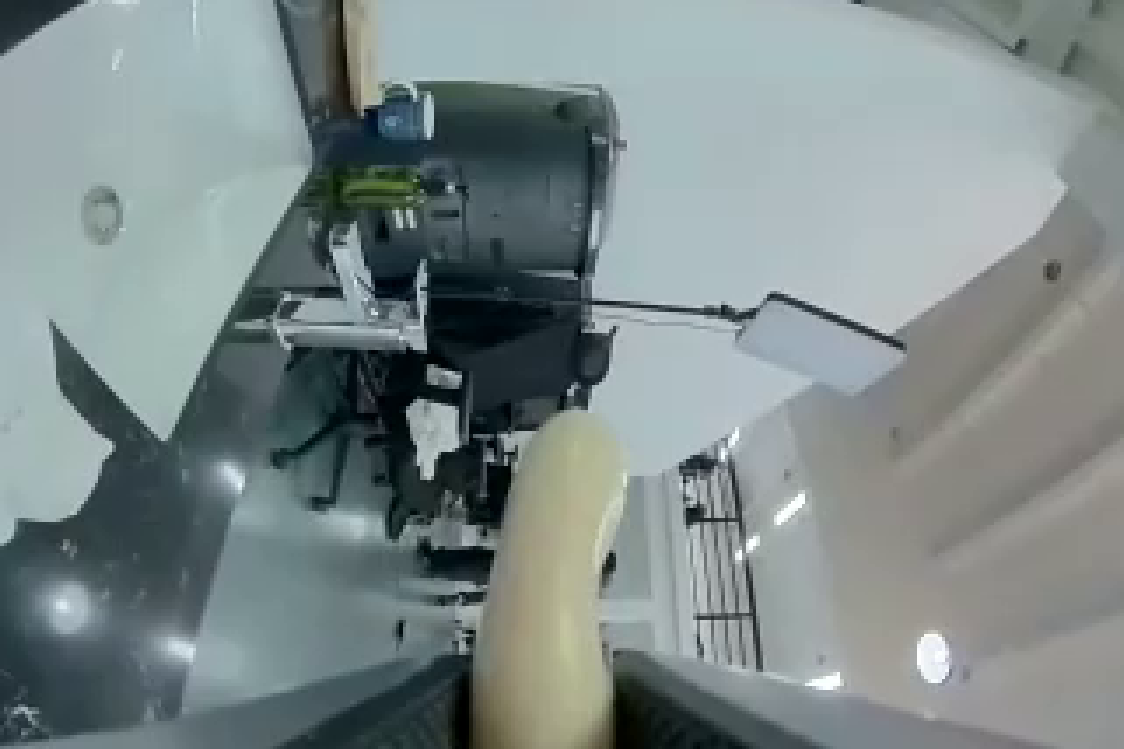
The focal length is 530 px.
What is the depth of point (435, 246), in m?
1.78
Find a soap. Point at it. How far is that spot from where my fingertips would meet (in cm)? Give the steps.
Where the fingertips would meet: pixel (503, 648), depth ≈ 10.7 cm
Soap: pixel (544, 589), depth ≈ 10.4 cm
Forward = object depth − fingertip depth = 10.4 − 10.7 = -0.3 cm
Right of the fingertips ≈ 0.9 cm
Down from the fingertips ≈ -1.5 cm
Total distance = √(forward² + right² + down²) = √((-0.3)² + 0.9² + (-1.5)²) = 1.8 cm
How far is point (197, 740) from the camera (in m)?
0.06
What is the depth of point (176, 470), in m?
0.41
